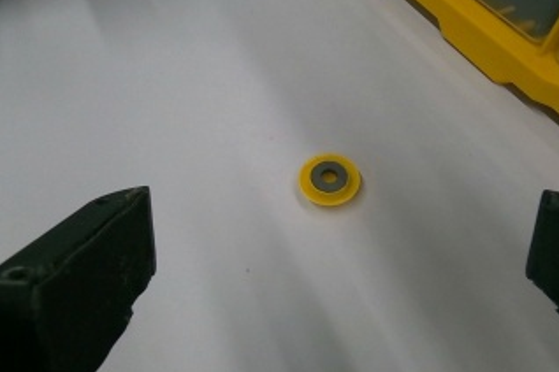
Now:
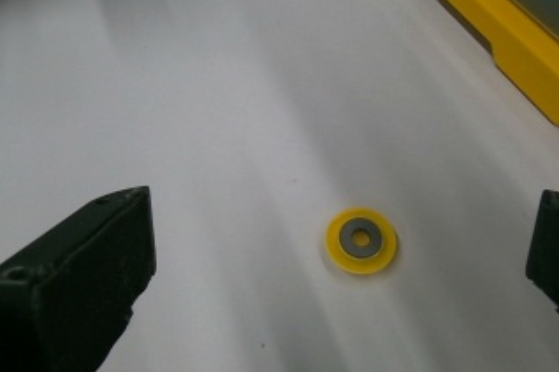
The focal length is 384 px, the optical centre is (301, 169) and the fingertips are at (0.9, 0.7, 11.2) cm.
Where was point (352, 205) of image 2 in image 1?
[321, 151]
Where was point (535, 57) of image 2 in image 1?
[474, 26]
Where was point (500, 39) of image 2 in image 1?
[446, 15]
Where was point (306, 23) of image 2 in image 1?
[277, 13]
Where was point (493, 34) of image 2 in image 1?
[440, 11]
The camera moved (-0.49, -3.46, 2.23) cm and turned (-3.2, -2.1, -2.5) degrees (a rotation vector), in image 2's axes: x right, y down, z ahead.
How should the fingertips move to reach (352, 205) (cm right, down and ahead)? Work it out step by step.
In image 1: (321, 151)
Lens distortion: small
With the camera's turn undone = (321, 151) rotated by (3.2, 2.1, 2.5) degrees = (336, 131)
Shift in y = 131 - 205 = -74 px
Pixels from centre = 131 - 169 = -38 px
Depth = (focal length * move down - pixels from centre * move ahead) / shift = (384 * (-3.46) - (-38) * 2.23) / (-74) = (-1328.64 - (-84.74)) / (-74) = -1243.9 / (-74) = 16.8 cm
Right of the camera = (x - centre x) * depth / focal length = (352 - 301) * 16.8 / 384 = 2.2 cm
Down from the camera = (y - centre y) * depth / focal length = (205 - 169) * 16.8 / 384 = 1.6 cm
From the fingertips = (right, down, depth) - fingertips = (2.2, 1.6, 16.8) - (0.9, 0.7, 11.2) = (1.3, 0.9, 5.6) cm
Is that point where the fingertips would close? no
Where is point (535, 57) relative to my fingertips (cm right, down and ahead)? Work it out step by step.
In image 1: (474, 26)
Lens distortion: small
With the camera's turn undone = (474, 26) rotated by (3.2, 2.1, 2.5) degrees = (502, 7)
Shift in y = 7 - 57 = -50 px
Pixels from centre = 7 - 169 = -162 px
Depth = (focal length * move down - pixels from centre * move ahead) / shift = (384 * (-3.46) - (-162) * 2.23) / (-50) = (-1328.64 - (-361.26)) / (-50) = -967.38 / (-50) = 19.3 cm
Right of the camera ≈ 11.8 cm
Down from the camera ≈ -5.8 cm
From the fingertips = (right, down, depth) - fingertips = (11.8, -5.8, 19.3) - (0.9, 0.7, 11.2) = (10.9, -6.5, 8.1) cm
Is that point where the fingertips would close? no
